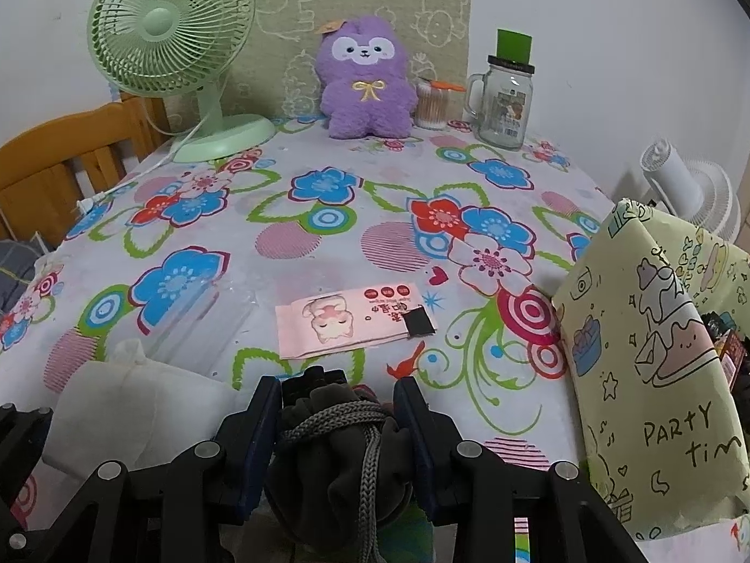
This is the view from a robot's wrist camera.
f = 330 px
When painting this scene from back to front, would the dark grey drawstring pouch be painted before the pink wet-wipe pack?
A: no
B: yes
A: no
Suppose you list the objects from nearest to farthest relative to the camera. Is the dark grey drawstring pouch listed earlier than the pink wet-wipe pack?
A: no
B: yes
B: yes
